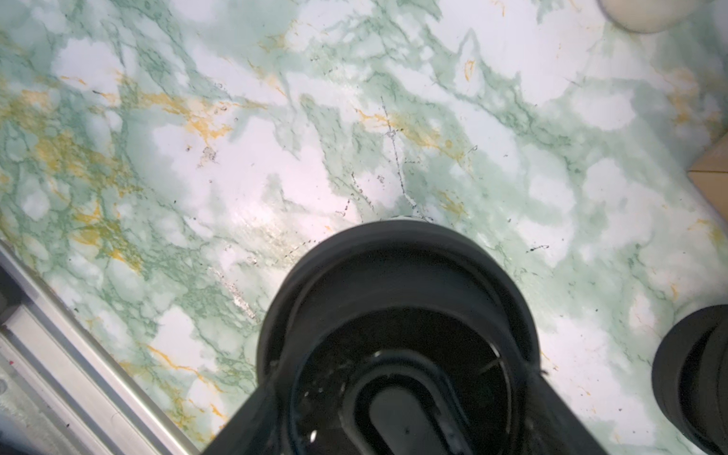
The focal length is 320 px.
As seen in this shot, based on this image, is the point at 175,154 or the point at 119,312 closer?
the point at 175,154

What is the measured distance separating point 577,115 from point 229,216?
9.40 inches

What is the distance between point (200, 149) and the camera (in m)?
0.229

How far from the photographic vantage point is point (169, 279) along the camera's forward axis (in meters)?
0.250

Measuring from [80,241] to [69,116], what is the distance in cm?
8.3

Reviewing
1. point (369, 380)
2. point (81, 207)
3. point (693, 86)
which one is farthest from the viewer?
point (81, 207)

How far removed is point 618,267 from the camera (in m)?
0.195

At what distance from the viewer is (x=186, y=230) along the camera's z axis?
0.241m

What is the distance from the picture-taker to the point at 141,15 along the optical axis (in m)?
0.220

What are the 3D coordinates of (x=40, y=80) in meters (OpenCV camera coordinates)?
(-0.223, -0.097, 0.239)

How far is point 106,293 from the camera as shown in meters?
0.260

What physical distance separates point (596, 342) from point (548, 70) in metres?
0.171

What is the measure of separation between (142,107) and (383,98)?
0.167 metres

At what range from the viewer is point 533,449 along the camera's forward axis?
7.8cm

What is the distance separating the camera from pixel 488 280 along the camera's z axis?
95 mm

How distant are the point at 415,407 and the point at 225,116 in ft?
0.683

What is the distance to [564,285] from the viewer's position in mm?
203

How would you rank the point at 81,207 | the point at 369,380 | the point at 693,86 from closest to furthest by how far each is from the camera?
the point at 369,380, the point at 693,86, the point at 81,207

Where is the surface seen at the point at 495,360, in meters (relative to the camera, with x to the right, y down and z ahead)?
(0.035, 0.032, 0.083)

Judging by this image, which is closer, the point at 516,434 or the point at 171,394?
the point at 516,434

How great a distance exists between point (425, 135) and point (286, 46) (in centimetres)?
10.7

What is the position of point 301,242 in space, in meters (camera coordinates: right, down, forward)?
(-0.041, 0.009, 0.228)

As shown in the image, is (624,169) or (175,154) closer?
(624,169)
